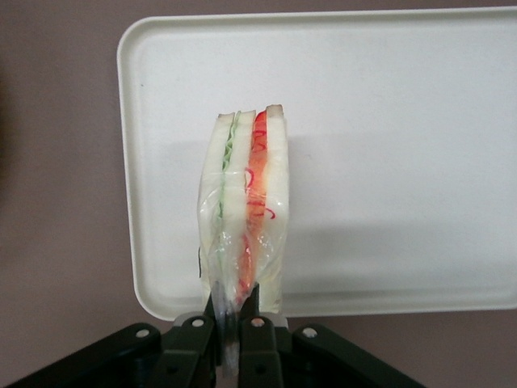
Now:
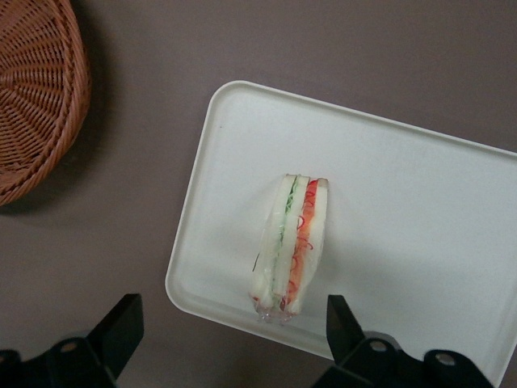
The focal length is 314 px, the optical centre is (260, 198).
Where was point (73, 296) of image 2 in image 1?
[29, 351]
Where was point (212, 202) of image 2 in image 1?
[161, 179]
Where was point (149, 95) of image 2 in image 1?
[41, 74]
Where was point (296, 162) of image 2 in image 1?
[244, 98]
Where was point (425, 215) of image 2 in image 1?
[409, 113]
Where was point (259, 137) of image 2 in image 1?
[192, 83]
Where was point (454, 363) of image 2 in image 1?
on the gripper
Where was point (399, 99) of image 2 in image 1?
out of view
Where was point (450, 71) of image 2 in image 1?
out of view
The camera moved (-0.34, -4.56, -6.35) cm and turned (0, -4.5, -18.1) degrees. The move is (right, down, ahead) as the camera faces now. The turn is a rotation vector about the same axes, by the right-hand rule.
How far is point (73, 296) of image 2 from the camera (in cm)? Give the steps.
Same point in image 1: (29, 351)
Lens distortion: small
With the camera's turn undone = (29, 351) rotated by (0, 4.5, 18.1) degrees = (32, 271)
Parallax in x = 32 - 73 = -41 px
Pixels from centre = 32 - 260 = -228 px
Depth = (focal length * move right - pixels from centre * move ahead) / parallax = (314 * (-0.34) - (-228) * (-6.35)) / (-41) = (-106.76 - 1447.8) / (-41) = -1554.56 / (-41) = 37.9 cm
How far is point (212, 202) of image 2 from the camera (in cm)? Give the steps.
Same point in image 1: (161, 179)
Lens distortion: small
With the camera's turn undone = (161, 179) rotated by (0, 4.5, 18.1) degrees = (198, 154)
Parallax in y = 154 - 202 = -48 px
Pixels from centre = 154 - 198 = -44 px
Depth = (focal length * move down - pixels from centre * move ahead) / parallax = (314 * (-4.56) - (-44) * (-6.35)) / (-48) = (-1431.84 - 279.4) / (-48) = -1711.24 / (-48) = 35.7 cm
